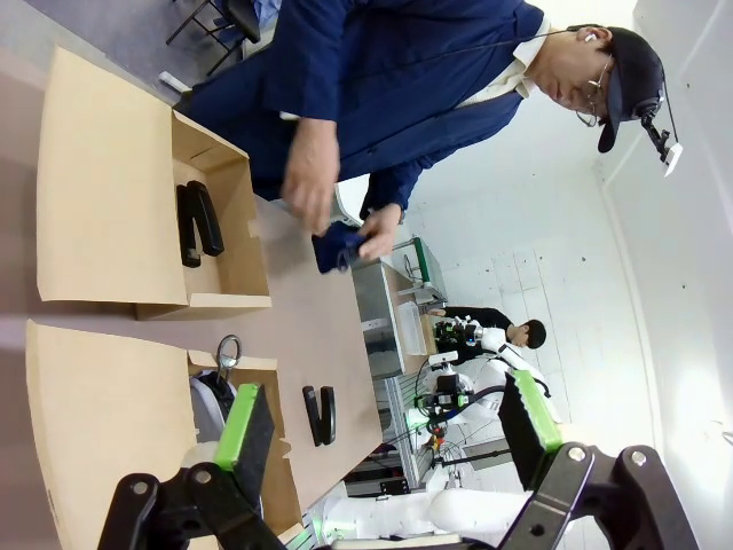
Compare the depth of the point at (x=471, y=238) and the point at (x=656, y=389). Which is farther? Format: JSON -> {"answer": "point at (x=471, y=238)"}
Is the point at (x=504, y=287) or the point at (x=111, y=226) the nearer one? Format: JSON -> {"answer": "point at (x=111, y=226)"}
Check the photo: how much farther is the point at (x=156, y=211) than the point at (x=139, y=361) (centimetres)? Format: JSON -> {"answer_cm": 7}
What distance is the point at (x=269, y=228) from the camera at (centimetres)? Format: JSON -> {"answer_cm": 81}
